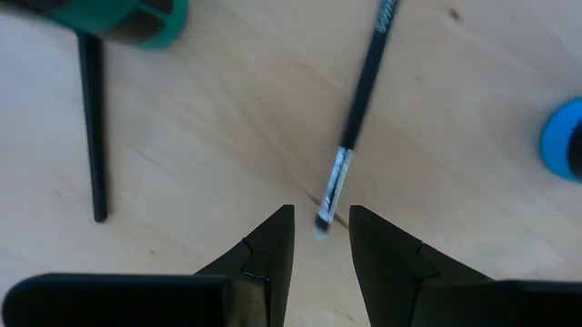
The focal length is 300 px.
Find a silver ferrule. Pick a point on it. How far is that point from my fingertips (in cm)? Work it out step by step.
Where the fingertips would meet: pixel (321, 217), depth ≈ 11.0 cm
Silver ferrule: pixel (326, 213), depth ≈ 12.4 cm
Forward = object depth − fingertip depth = 12.4 − 11.0 = 1.4 cm
Right of the fingertips ≈ 0.3 cm
Down from the fingertips ≈ 0.0 cm
Distance = √(forward² + right² + down²) = √(1.4² + 0.3² + 0.0²) = 1.4 cm
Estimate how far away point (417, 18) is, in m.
0.10
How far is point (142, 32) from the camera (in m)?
0.09
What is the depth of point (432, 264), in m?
0.06
